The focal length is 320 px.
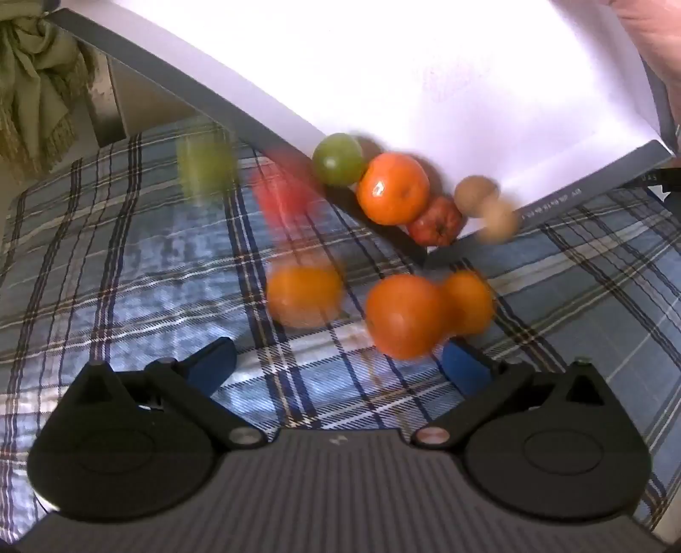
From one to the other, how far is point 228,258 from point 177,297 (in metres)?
0.044

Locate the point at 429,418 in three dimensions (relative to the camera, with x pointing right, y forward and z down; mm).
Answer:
(39, 123, 65)

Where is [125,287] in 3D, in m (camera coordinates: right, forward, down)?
(-0.146, 0.181, 0.013)

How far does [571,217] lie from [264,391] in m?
0.292

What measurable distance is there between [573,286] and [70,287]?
370 millimetres

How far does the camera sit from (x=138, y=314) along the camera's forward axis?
16.6cm

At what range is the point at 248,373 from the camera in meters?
0.143

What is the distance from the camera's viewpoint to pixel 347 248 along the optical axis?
208 mm

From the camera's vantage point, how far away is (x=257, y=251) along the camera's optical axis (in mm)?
206

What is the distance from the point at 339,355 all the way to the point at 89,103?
1.678 ft

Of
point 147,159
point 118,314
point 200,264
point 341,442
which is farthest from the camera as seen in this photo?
point 147,159

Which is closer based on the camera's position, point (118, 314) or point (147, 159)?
point (118, 314)

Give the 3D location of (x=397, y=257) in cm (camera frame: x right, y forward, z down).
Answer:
(3.7, 20.1, -0.7)

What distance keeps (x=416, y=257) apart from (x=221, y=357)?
0.401 ft

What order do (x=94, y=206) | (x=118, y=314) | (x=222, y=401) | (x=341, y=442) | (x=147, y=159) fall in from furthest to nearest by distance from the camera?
(x=147, y=159) → (x=94, y=206) → (x=118, y=314) → (x=222, y=401) → (x=341, y=442)

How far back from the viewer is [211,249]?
208mm

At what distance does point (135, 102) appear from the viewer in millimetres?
366

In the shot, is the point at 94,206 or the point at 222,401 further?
the point at 94,206

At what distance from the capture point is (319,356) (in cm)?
15.2

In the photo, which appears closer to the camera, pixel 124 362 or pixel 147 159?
pixel 124 362

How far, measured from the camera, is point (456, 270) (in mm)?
192

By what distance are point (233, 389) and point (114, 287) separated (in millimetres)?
123

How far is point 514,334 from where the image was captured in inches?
6.11
